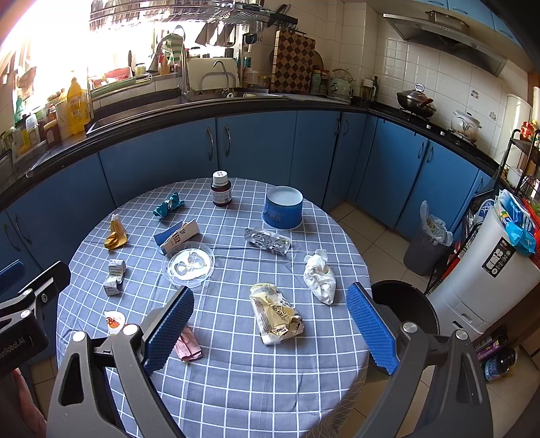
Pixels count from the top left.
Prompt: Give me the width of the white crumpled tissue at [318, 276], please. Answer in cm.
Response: Somewhere near 4.6 centimeters.

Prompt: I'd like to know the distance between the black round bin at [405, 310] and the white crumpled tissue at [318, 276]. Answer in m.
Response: Straight line: 0.313 meters.

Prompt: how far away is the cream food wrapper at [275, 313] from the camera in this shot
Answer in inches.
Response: Roughly 9.7 inches.

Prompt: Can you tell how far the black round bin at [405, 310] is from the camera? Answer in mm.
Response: Looks like 403 millimeters.

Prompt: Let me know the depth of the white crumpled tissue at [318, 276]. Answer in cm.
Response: It's roughly 29.3 centimeters from the lens.

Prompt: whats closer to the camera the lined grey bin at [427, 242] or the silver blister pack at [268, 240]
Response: the silver blister pack

